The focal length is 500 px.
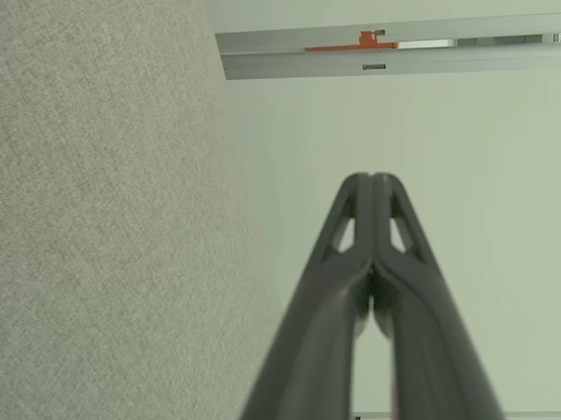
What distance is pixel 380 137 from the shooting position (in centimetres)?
78.5

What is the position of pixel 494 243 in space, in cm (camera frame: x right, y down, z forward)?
(39.3, 6.3, 86.1)

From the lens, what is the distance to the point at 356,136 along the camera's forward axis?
0.79 meters

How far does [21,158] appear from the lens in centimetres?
20.6

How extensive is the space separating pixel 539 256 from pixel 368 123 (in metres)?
0.41

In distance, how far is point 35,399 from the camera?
21.9 cm

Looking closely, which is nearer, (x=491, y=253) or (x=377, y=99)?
(x=377, y=99)

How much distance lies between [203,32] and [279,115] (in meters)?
0.42

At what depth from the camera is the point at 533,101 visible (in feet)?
2.25

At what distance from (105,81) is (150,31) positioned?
60mm

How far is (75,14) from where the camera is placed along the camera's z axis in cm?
23.2

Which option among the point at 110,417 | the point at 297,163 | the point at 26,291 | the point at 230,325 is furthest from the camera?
the point at 297,163

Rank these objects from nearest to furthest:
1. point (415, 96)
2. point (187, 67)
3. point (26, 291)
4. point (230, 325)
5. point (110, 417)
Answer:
1. point (26, 291)
2. point (110, 417)
3. point (187, 67)
4. point (230, 325)
5. point (415, 96)

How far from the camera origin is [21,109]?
20.5cm

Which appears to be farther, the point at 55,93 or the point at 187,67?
the point at 187,67

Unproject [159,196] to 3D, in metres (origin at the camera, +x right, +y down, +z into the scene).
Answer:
(-0.071, -0.009, 0.307)

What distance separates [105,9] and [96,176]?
0.279 ft

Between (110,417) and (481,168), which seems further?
(481,168)

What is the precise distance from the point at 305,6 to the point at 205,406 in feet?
1.75

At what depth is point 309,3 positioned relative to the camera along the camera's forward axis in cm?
67.4

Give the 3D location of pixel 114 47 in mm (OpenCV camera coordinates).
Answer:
(-85, -84, 261)

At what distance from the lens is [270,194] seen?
90.2 centimetres

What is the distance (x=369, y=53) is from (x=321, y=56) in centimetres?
7.2
